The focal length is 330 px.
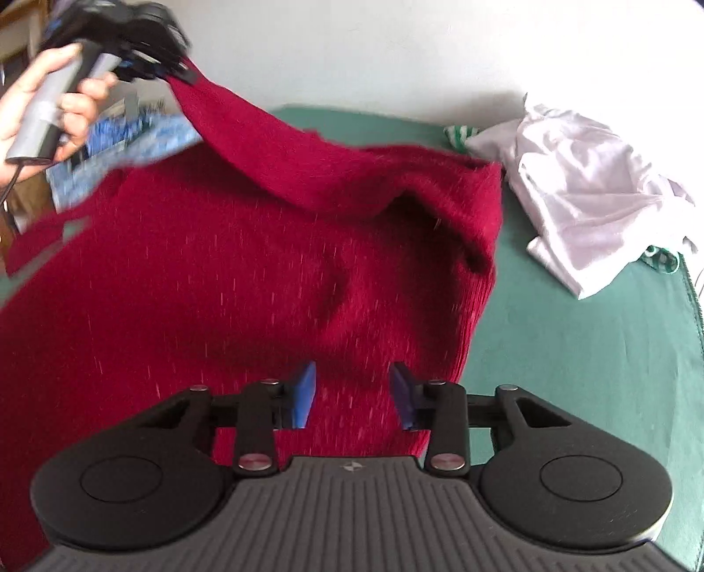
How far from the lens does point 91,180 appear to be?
1.750 ft

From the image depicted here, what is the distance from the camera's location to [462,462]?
0.188 feet

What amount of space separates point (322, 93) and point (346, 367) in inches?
23.18

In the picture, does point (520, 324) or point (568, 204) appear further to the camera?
point (568, 204)

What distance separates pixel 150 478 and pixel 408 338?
0.157 metres

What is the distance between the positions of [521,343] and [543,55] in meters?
0.423

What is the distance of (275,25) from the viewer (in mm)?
495

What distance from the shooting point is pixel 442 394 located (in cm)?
8.9

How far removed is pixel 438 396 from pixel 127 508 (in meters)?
0.084

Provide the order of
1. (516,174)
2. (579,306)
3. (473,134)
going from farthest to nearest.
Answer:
(473,134) → (516,174) → (579,306)

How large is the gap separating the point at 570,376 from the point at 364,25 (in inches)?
23.24

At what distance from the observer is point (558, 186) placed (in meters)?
0.272

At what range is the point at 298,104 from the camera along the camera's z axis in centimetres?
60.6

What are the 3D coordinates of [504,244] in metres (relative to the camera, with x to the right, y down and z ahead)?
(0.139, -0.047, 0.283)

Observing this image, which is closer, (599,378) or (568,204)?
(599,378)

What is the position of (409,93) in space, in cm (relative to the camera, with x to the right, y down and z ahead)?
(9.0, -34.1, 47.7)

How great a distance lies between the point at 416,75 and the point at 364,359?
491 millimetres

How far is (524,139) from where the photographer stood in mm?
306

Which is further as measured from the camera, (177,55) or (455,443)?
(177,55)

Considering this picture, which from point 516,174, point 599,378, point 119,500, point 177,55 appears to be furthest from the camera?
point 516,174

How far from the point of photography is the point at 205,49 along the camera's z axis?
0.606 metres

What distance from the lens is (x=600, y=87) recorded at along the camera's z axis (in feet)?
0.966

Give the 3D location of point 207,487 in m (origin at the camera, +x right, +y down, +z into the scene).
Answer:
(-0.027, 0.035, 0.047)
